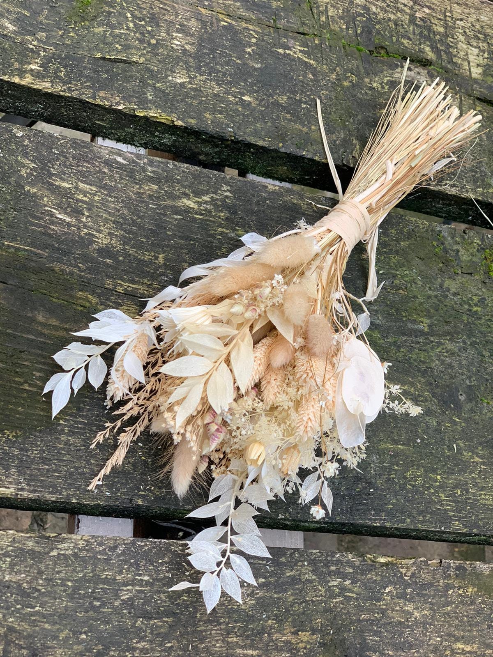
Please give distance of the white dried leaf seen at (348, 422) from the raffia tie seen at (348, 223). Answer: 156 millimetres
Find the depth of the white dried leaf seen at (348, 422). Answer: 496 millimetres
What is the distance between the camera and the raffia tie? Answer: 565 millimetres
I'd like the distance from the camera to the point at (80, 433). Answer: 533 millimetres
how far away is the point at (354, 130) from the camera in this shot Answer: 639 millimetres
